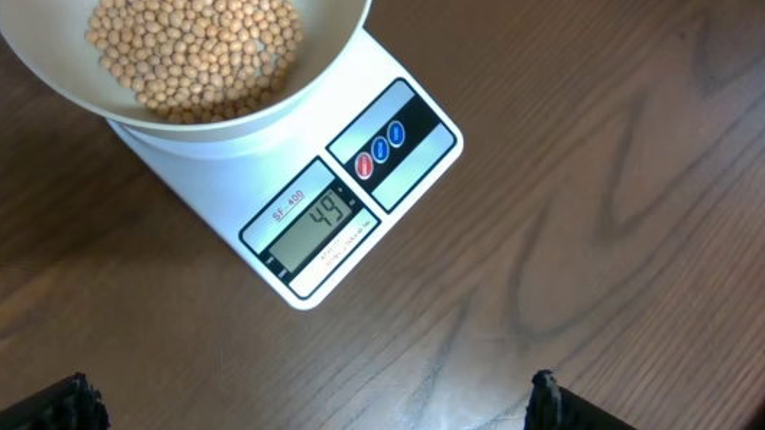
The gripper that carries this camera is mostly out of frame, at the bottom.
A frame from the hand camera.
the white scale at (319,179) from gripper fingertips (cm):
19.4
EE-frame delta to the white bowl at (41,12) (cm; count left and up and forward as positive):
(13.0, 7.4, 17.2)
